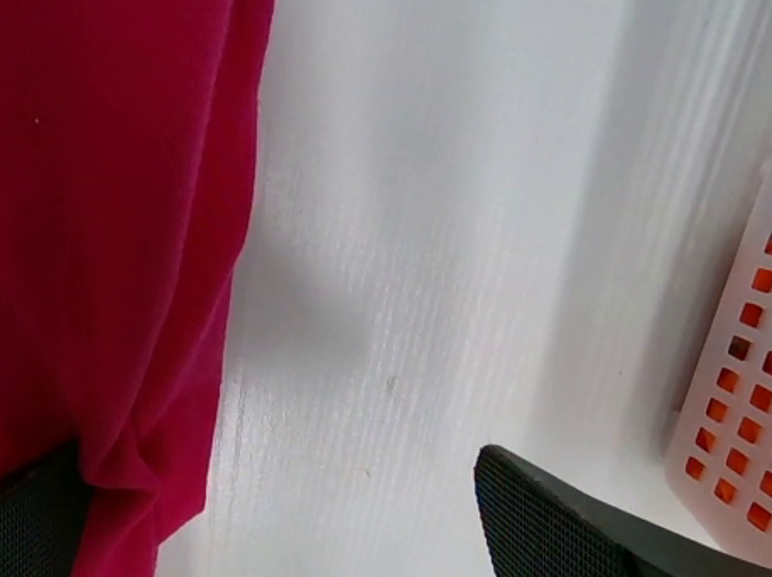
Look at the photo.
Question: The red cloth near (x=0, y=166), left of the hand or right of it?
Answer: left

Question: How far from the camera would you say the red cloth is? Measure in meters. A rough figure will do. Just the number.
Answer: 0.12

